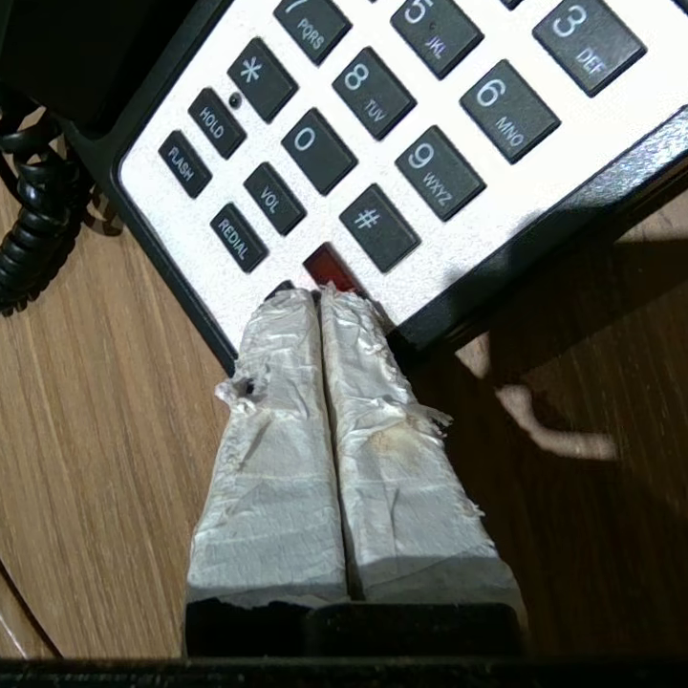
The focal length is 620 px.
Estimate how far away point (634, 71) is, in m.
0.095
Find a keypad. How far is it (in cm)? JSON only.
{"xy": [368, 87], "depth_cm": 11.6}
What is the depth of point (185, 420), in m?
0.191
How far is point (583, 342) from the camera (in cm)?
14.1
